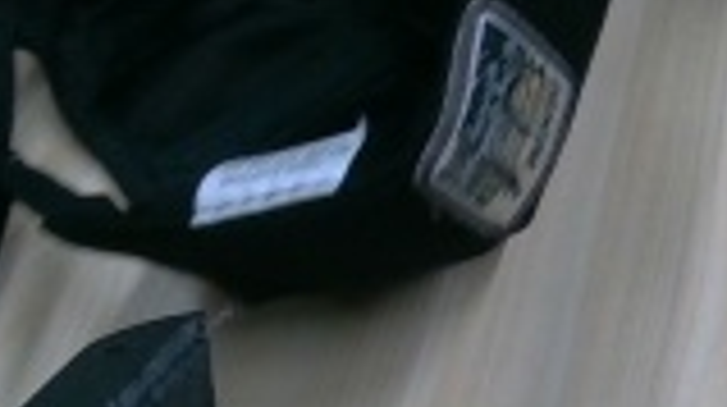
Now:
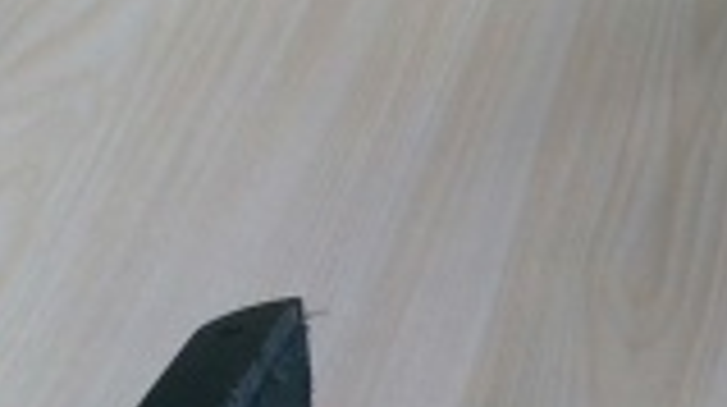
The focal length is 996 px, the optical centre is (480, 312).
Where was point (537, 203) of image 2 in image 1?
[592, 324]
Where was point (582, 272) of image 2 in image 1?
out of view
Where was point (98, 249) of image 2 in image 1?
hidden
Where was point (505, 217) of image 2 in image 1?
[558, 343]
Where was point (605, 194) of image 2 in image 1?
[667, 310]
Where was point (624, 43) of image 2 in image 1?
[677, 126]
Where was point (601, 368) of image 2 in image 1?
out of view
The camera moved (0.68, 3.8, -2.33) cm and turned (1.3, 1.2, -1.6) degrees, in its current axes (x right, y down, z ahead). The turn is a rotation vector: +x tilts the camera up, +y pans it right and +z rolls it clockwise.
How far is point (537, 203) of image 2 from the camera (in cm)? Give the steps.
Match in image 1: (592, 324)
Lens distortion: small
Corrected for the turn = (592, 324) rotated by (-1.3, -1.2, 1.6) degrees = (570, 349)
Shift in y = 349 - 203 = 146 px
Pixels from centre = 349 - 312 = 37 px
Depth = (focal length × move down - pixels from centre × move ahead) / shift = (996 × 3.8 - 37 × (-2.33)) / 146 = (3784.8 - (-86.21)) / 146 = 3871.01 / 146 = 26.5 cm
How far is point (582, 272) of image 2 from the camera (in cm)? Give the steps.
Match in image 1: out of view, so can't triangulate
Depth ≈ 25.2 cm
